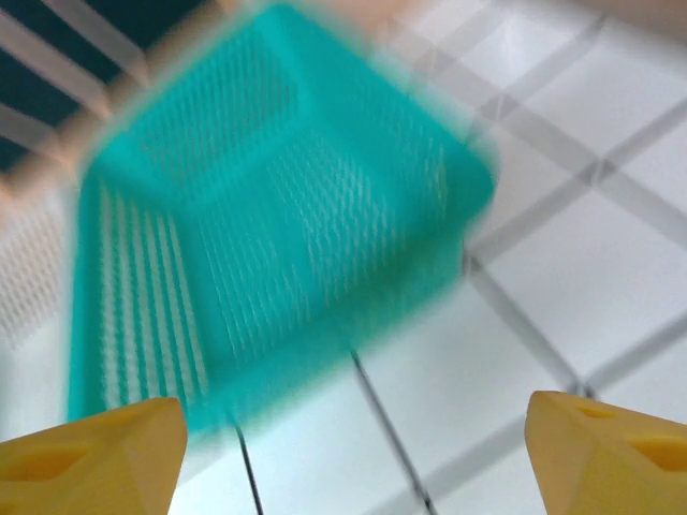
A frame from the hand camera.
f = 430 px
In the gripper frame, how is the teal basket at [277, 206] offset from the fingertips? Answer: 66 mm to the left; 60 mm down; 317 mm forward
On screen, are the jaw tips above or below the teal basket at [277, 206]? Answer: below
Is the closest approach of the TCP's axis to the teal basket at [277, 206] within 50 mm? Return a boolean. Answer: false
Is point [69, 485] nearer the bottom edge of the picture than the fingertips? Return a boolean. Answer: true
